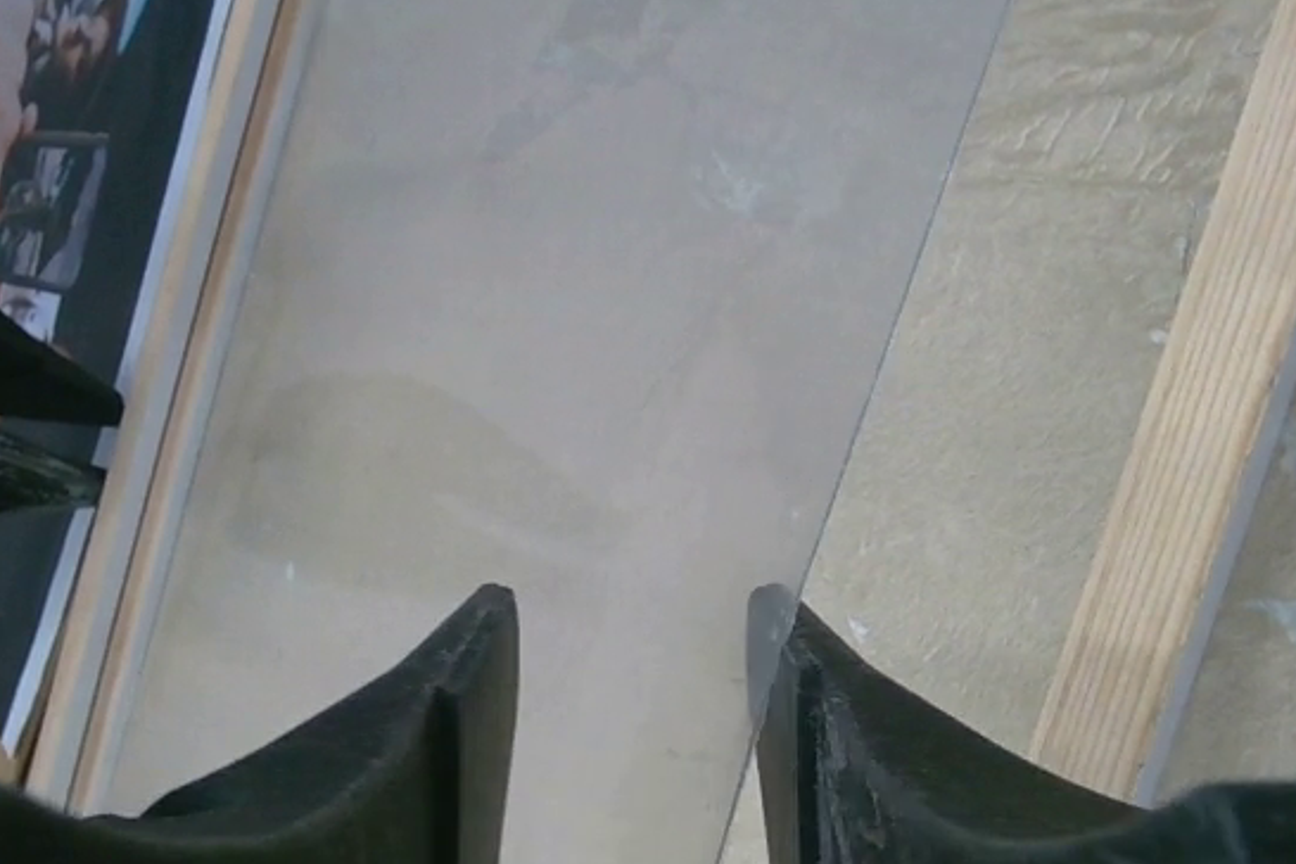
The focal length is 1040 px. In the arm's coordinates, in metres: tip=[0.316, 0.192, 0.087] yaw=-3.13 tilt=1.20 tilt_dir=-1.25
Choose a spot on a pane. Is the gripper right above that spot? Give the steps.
Pane: pixel (634, 105)
Going straight down, the gripper lands at: (866, 634)
Offset right in the image ≈ -0.053 m
Offset up in the image ≈ 0.136 m
Image right, in the arm's axes = (cos(yaw), sin(yaw)) = (cos(-3.13), sin(-3.13)) = (-1.000, -0.012)
Image up, in the arm's axes = (-sin(yaw), cos(yaw)) = (0.012, -1.000)
Move = offset right × image right + offset up × image up = -0.053 × (-1.000, -0.012) + 0.136 × (0.012, -1.000) = (0.055, -0.135) m
Goal = tip + move = (0.316, 0.192) + (0.055, -0.135) = (0.371, 0.057) m
Distance to move = √(0.055² + (-0.135)²) = 0.146 m
Lined up (within 0.02 m)? 0.146 ≥ 0.02, so no
